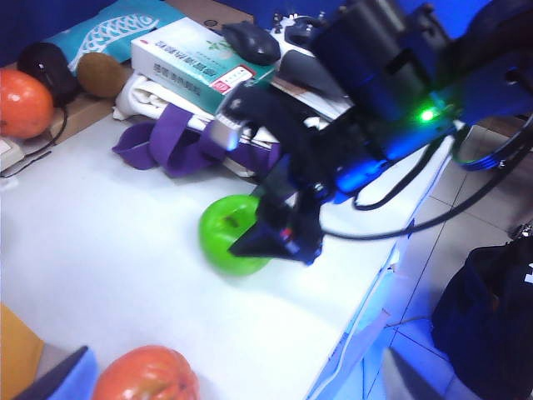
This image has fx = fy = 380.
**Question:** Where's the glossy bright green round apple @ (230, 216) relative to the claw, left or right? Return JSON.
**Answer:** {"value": "left"}

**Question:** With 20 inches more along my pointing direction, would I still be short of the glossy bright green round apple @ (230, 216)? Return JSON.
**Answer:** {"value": false}

